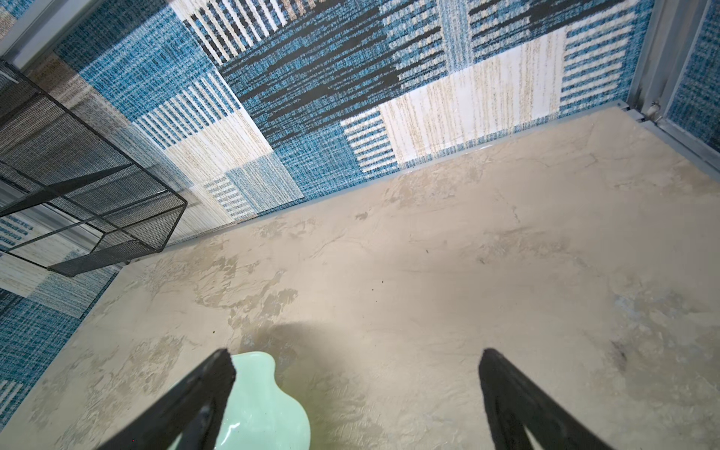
Depth comparison between the spot at pixel 582,38 and the spot at pixel 379,378: which is farther?
Comparing how far the spot at pixel 582,38 and the spot at pixel 379,378 are from the camera, the farther is the spot at pixel 582,38.
How much farther from the viewer is the spot at pixel 268,116 than the spot at pixel 620,181?
In this image, the spot at pixel 268,116 is behind the spot at pixel 620,181 by roughly 15.7 centimeters.
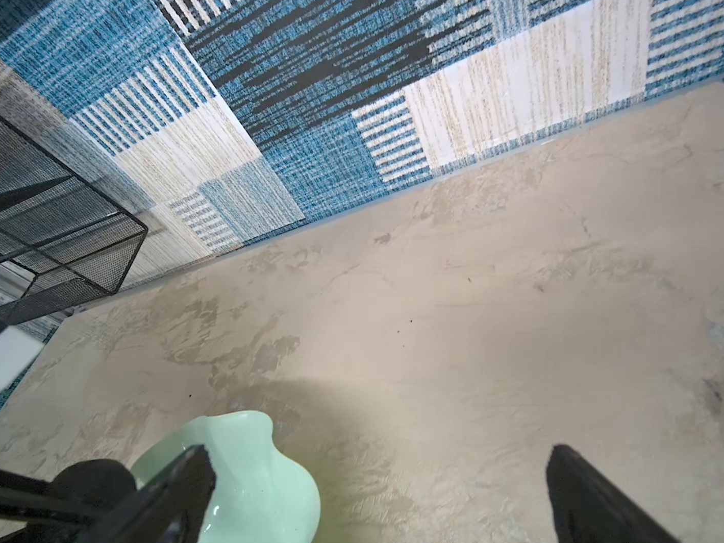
Depth comparison between the spot at pixel 125,171 and the spot at pixel 675,150: which is farther?
Comparing how far the spot at pixel 125,171 and the spot at pixel 675,150 are from the camera, the farther is the spot at pixel 125,171.
How much farther from the viewer is the spot at pixel 502,293 than the spot at pixel 629,354?
In this image, the spot at pixel 502,293 is behind the spot at pixel 629,354 by roughly 7.4 centimeters.
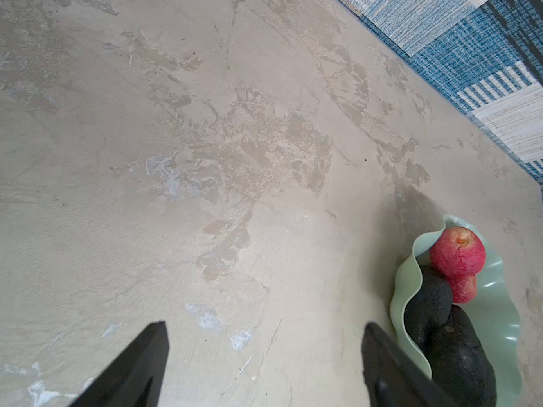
Depth comparison between the spot at pixel 210,229 and the spot at pixel 329,263: which is farther?
Comparing how far the spot at pixel 210,229 and the spot at pixel 329,263 are from the camera, the farther is the spot at pixel 329,263.
How much farther from the viewer is the spot at pixel 482,105 than the spot at pixel 5,174?
In this image, the spot at pixel 482,105 is behind the spot at pixel 5,174 by roughly 39.6 centimeters.
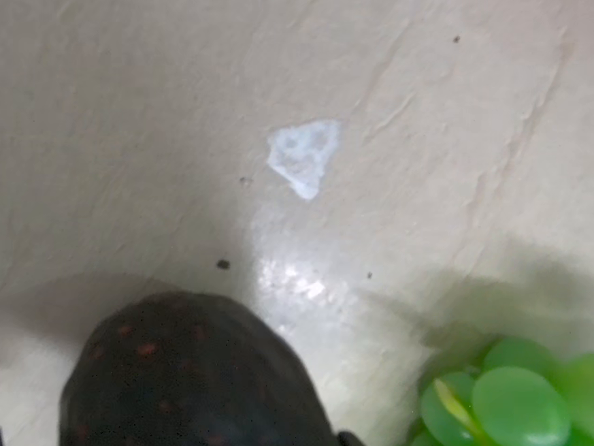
Depth comparison between the spot at pixel 592,129 and the spot at pixel 313,118: which is farther?
Comparing how far the spot at pixel 592,129 and the spot at pixel 313,118 are from the camera, the farther is the spot at pixel 592,129.
